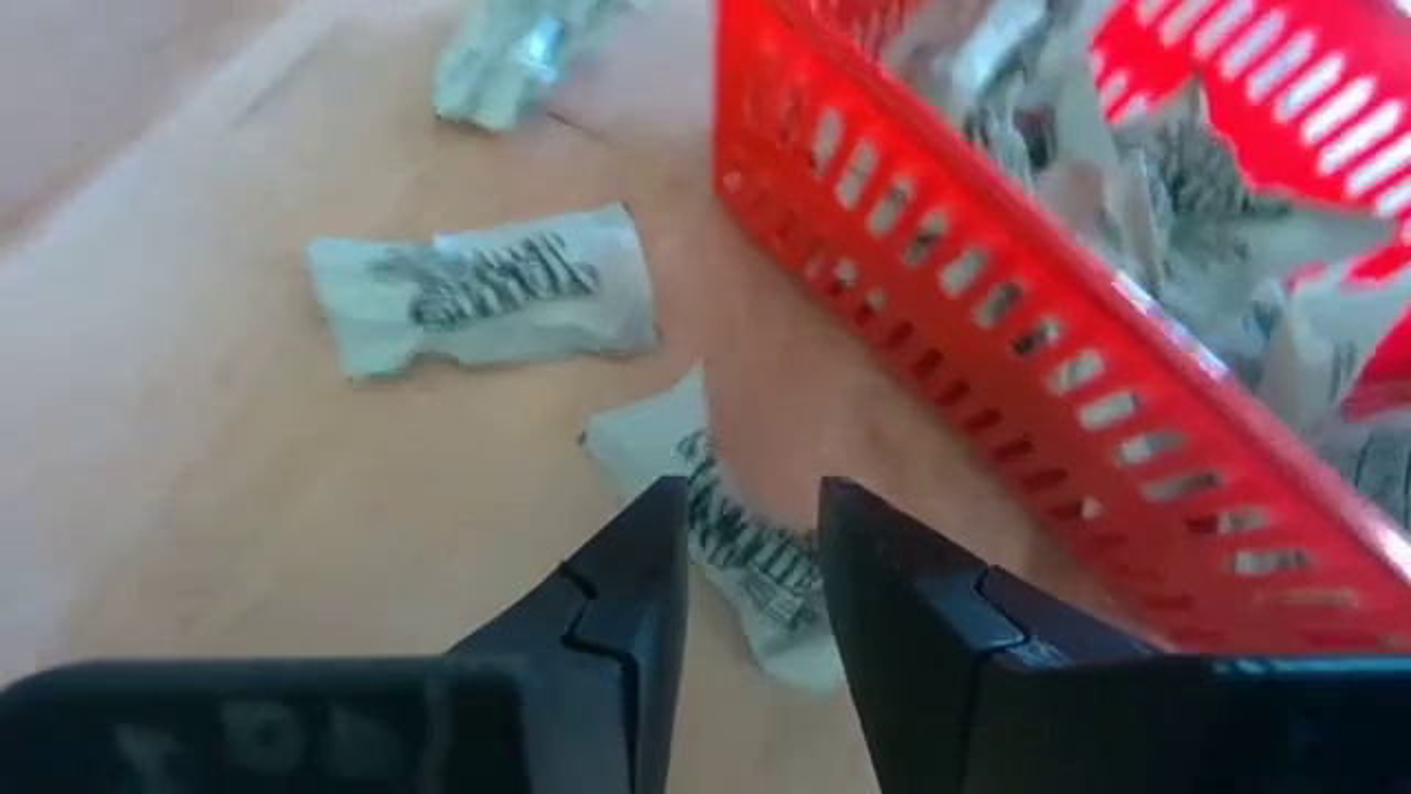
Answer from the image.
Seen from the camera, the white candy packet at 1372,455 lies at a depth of 0.114 m.
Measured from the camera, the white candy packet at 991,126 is 0.134 m away.
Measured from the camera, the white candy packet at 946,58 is 0.138 m away.
